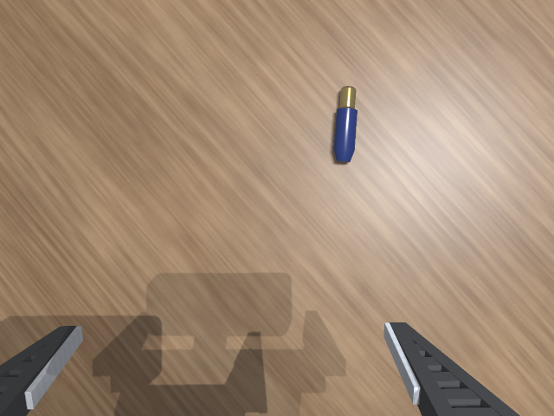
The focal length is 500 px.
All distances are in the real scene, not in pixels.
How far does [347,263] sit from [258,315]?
0.211 feet

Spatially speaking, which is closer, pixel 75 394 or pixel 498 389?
pixel 498 389

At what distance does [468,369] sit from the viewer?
30.1cm

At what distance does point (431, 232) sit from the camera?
0.30 m

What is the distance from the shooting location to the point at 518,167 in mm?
300

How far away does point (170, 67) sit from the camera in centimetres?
32.2

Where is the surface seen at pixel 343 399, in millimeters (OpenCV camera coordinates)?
(41, 118, 308)

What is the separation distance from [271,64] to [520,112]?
0.506 ft

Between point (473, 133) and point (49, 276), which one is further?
point (49, 276)

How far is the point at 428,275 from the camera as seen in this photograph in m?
0.30

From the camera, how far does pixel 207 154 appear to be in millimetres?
319

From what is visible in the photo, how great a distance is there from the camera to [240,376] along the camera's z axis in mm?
314

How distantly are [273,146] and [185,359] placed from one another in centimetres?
14.5

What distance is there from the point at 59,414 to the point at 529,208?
0.32 m

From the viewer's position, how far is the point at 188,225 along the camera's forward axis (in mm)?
319

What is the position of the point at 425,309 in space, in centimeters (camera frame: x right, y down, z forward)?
(9.0, 6.2, 30.4)
